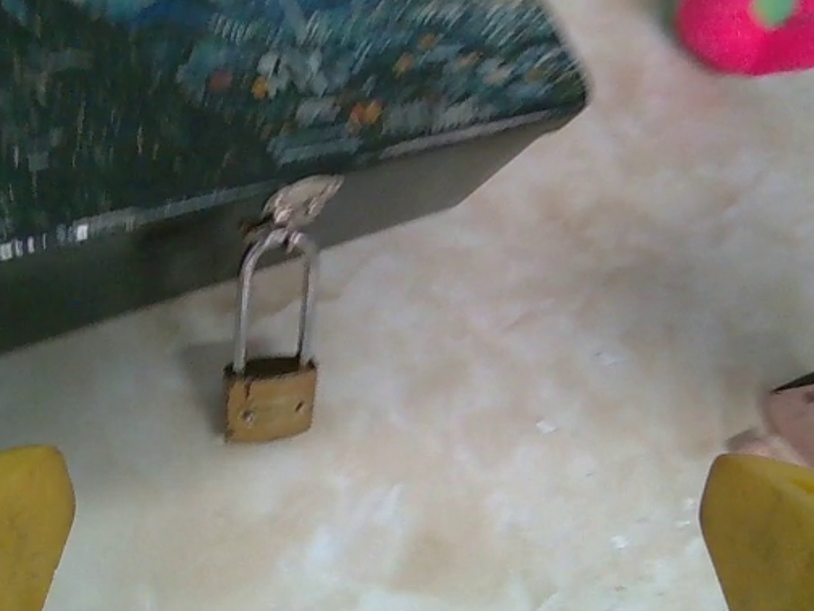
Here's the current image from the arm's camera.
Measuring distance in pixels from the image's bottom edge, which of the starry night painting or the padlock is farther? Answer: the starry night painting
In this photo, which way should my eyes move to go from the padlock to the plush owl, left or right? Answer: right
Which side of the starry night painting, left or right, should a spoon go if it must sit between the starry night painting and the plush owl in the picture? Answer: right
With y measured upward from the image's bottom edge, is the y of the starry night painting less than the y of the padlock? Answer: no
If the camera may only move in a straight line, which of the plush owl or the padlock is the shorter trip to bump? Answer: the padlock
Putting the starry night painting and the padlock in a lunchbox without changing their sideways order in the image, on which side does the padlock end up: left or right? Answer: right
